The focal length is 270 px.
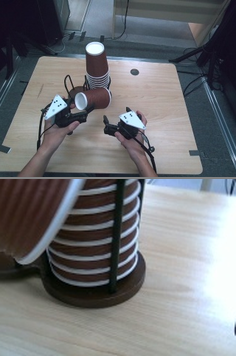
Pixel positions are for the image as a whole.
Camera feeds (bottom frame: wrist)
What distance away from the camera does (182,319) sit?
0.242 meters

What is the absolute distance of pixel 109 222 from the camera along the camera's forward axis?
207mm

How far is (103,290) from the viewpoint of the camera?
0.246 meters

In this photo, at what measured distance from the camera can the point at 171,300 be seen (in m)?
0.259

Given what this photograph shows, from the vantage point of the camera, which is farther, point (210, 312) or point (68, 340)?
point (210, 312)

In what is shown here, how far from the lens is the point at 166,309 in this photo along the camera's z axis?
9.84 inches

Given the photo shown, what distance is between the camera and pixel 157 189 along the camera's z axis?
1.522 feet

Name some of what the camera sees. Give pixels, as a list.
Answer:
- black wire holder (117, 220)

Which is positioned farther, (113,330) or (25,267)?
(25,267)

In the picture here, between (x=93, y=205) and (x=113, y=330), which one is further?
(x=113, y=330)

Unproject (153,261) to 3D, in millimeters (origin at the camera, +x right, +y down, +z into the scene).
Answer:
(38, -7, 306)

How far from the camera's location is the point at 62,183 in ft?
0.330

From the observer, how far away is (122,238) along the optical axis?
225 millimetres

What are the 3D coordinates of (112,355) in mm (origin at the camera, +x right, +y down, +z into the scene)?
(-5, 66, 208)

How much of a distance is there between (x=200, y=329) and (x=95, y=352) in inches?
3.48

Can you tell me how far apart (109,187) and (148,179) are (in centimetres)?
222.4

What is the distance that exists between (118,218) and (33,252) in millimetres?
98
